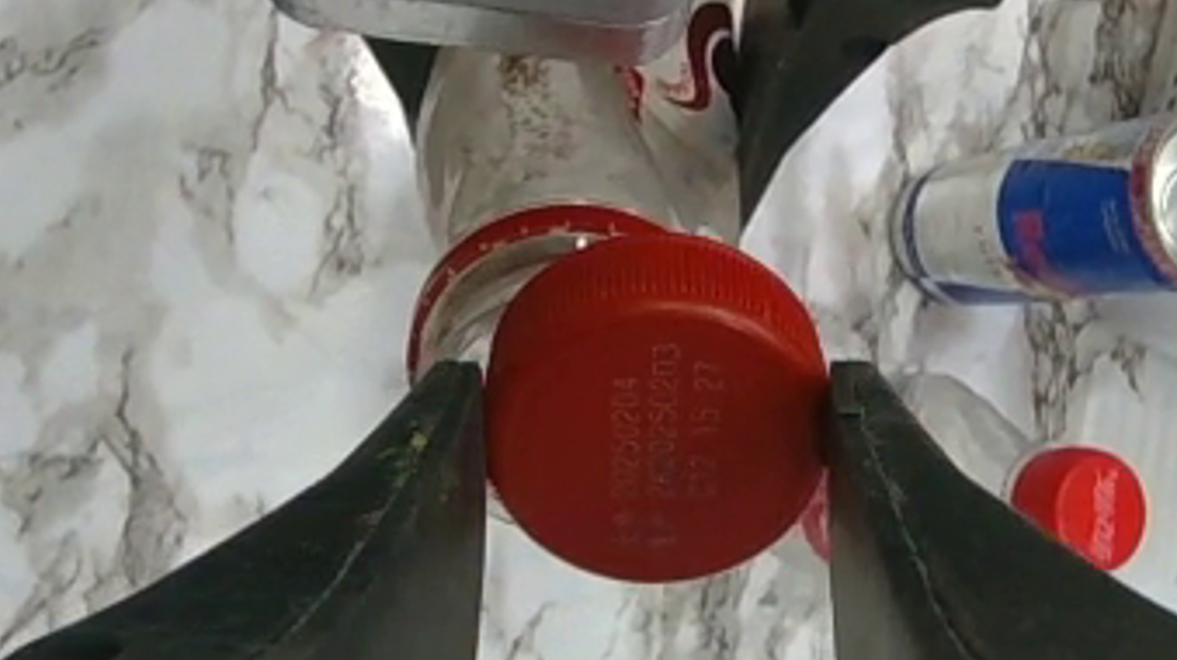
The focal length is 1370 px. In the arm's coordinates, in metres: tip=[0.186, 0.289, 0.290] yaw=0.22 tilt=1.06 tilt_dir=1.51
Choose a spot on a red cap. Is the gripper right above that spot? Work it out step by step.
Red cap: at (657, 380)
Where the gripper would land: (662, 395)
Error right in the picture ≈ -0.004 m
Error up in the picture ≈ 0.002 m
Picture right, in the arm's axes = (cos(yaw), sin(yaw)) = (cos(0.22), sin(0.22)) = (0.976, 0.218)
Picture up, in the arm's axes = (-sin(yaw), cos(yaw)) = (-0.218, 0.976)
Move = error right × picture right + error up × picture up = -0.004 × (0.976, 0.218) + 0.002 × (-0.218, 0.976) = (-0.004, 0.001) m
New position = tip + move = (0.186, 0.289) + (-0.004, 0.001) = (0.182, 0.290) m
Distance to move = √((-0.004)² + 0.001²) = 0.004 m
Lined up (within 0.02 m)? 0.004 < 0.02, so yes
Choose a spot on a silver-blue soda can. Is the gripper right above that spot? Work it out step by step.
Silver-blue soda can: at (1161, 199)
Where the gripper would land: (662, 395)
Error right in the picture ≈ 0.213 m
Error up in the picture ≈ 0.049 m
Picture right, in the arm's axes = (cos(yaw), sin(yaw)) = (cos(0.22), sin(0.22)) = (0.976, 0.218)
Picture up, in the arm's axes = (-sin(yaw), cos(yaw)) = (-0.218, 0.976)
Move = error right × picture right + error up × picture up = 0.213 × (0.976, 0.218) + 0.049 × (-0.218, 0.976) = (0.197, 0.094) m
New position = tip + move = (0.186, 0.289) + (0.197, 0.094) = (0.383, 0.383) m
Distance to move = √(0.197² + 0.094²) = 0.218 m
Lined up (within 0.02 m)? 0.218 ≥ 0.02, so no
